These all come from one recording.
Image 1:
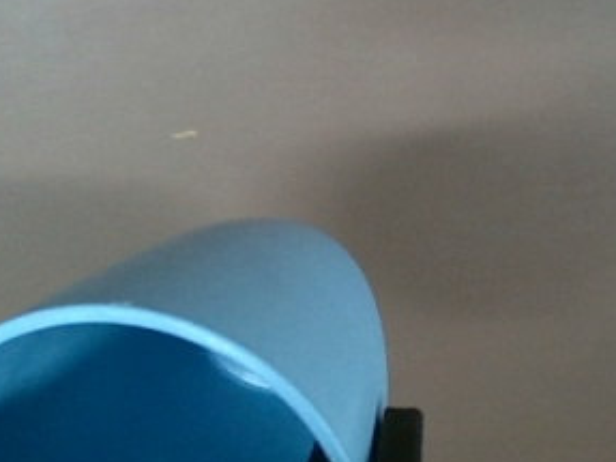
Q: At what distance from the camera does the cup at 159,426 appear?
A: The distance from the camera to the cup at 159,426 is 20.9 cm.
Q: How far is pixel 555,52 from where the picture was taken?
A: From the lens, pixel 555,52 is about 30.0 cm away.
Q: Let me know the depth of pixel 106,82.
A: Seen from the camera, pixel 106,82 lies at a depth of 30.2 cm.
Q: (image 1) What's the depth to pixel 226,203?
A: The distance between the camera and pixel 226,203 comes out to 31.4 cm.
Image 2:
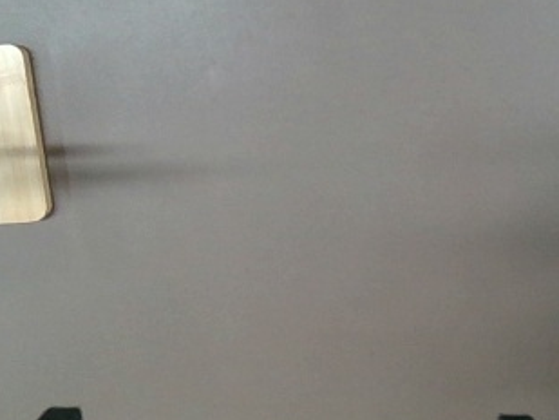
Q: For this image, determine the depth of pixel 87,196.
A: From the lens, pixel 87,196 is about 66.3 cm away.
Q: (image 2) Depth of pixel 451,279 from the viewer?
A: Looking through the camera, pixel 451,279 is about 64.1 cm away.
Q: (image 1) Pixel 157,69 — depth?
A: Along the camera's viewing axis, pixel 157,69 is 30.0 cm out.
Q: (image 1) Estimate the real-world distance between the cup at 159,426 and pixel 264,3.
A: The distance separating the cup at 159,426 and pixel 264,3 is roughly 15.4 cm.
